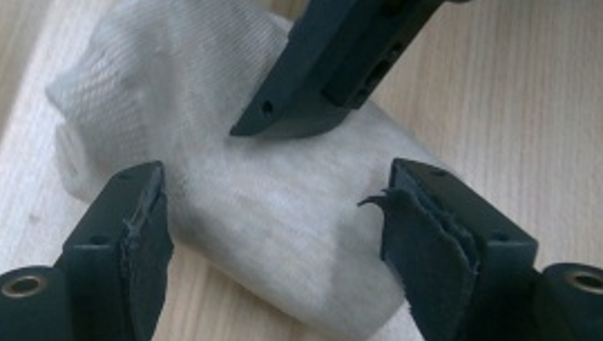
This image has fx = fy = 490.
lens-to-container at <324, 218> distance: Not in the image.
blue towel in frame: No.
the point at <405, 121> depth (from camera): 142 millimetres.
can see the white knitted cloth: Yes.
